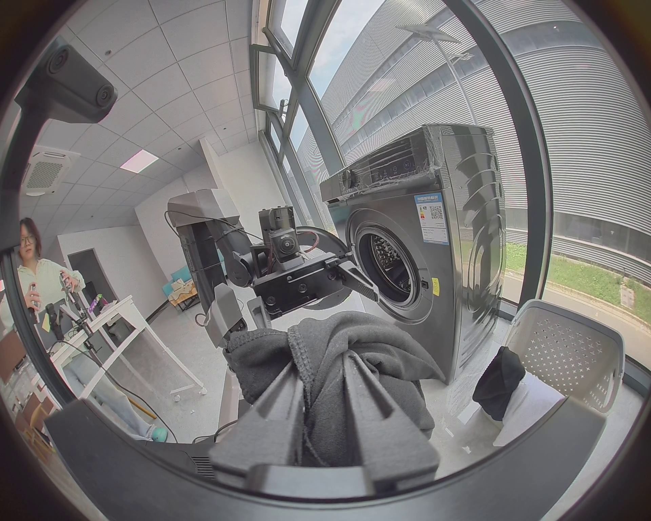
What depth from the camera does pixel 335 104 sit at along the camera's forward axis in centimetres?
119.2

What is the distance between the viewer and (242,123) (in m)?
2.868

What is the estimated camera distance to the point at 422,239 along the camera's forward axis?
0.378m

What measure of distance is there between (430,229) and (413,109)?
0.791 metres

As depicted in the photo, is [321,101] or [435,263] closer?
[435,263]

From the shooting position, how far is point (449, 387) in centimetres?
49.7

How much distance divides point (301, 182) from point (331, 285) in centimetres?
305.0

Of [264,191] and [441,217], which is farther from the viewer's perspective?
[264,191]

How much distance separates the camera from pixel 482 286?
1.335 feet

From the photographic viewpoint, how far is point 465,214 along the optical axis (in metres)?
0.309

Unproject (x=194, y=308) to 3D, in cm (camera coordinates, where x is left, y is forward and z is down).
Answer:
(241.4, 274.2, 88.7)

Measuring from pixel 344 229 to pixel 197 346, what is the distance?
1.879 m

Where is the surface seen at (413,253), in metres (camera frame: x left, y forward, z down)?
(-0.234, 0.436, -0.020)

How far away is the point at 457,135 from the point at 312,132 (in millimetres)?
1526

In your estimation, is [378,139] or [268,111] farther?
[268,111]

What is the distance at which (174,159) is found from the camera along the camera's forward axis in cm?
268.8

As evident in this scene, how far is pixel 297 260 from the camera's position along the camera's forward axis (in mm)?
210
